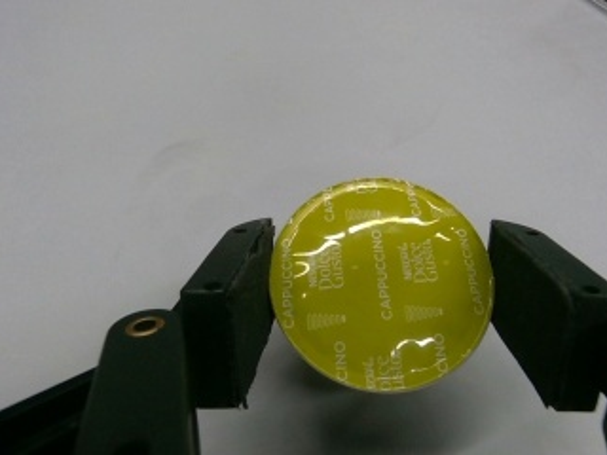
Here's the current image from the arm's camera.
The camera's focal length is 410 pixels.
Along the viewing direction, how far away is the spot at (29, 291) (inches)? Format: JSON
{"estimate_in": 5.6}
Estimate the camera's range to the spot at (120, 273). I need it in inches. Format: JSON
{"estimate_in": 5.9}
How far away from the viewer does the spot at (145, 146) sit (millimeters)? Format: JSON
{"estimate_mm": 203}
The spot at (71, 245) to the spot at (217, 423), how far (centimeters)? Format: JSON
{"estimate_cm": 8.3}
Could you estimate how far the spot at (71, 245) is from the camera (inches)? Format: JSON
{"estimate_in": 6.1}
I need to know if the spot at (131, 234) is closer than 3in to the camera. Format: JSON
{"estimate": false}
